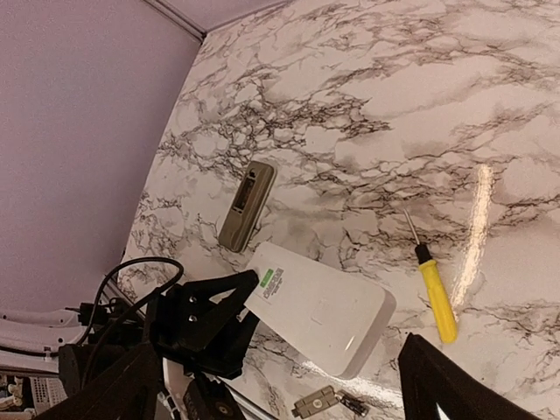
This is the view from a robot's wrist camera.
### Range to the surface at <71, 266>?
Approximately 616 millimeters.

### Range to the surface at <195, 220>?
Approximately 510 millimeters.

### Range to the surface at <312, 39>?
Approximately 459 millimeters.

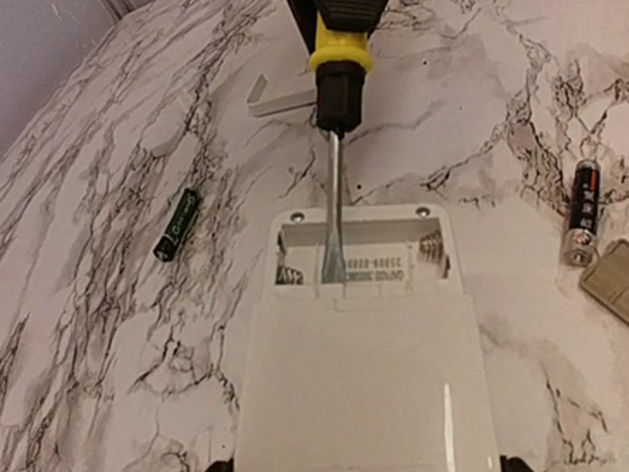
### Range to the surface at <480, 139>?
Approximately 197 millimeters.

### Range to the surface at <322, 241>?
Approximately 136 millimeters.

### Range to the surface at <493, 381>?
Approximately 133 millimeters.

